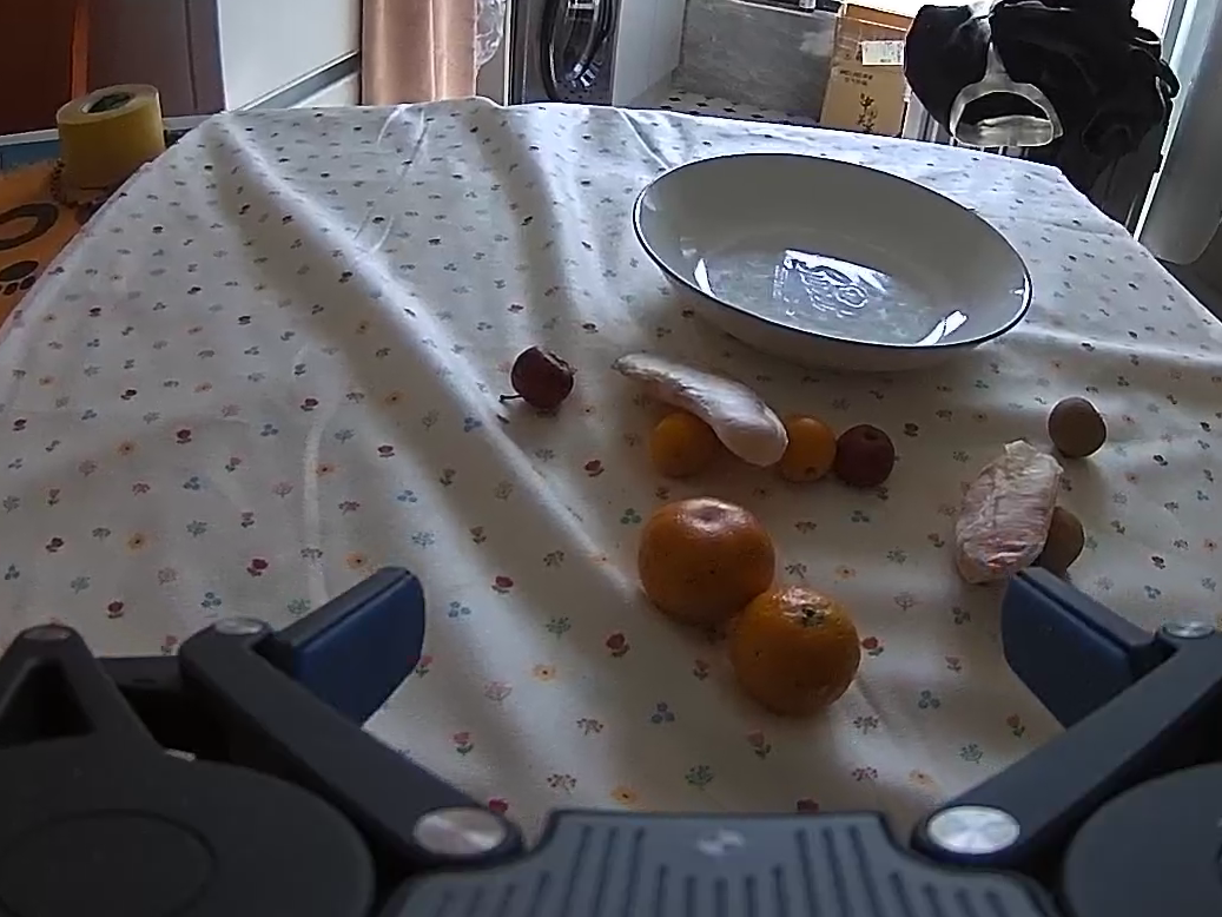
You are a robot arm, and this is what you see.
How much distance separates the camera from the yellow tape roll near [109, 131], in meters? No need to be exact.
0.47 meters
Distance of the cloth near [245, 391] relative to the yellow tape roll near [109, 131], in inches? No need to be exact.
12 inches
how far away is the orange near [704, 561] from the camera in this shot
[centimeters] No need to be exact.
27 centimeters
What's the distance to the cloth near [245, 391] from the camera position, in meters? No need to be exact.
0.34 meters
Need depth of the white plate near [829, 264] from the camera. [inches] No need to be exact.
19 inches
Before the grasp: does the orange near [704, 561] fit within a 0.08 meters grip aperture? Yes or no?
yes
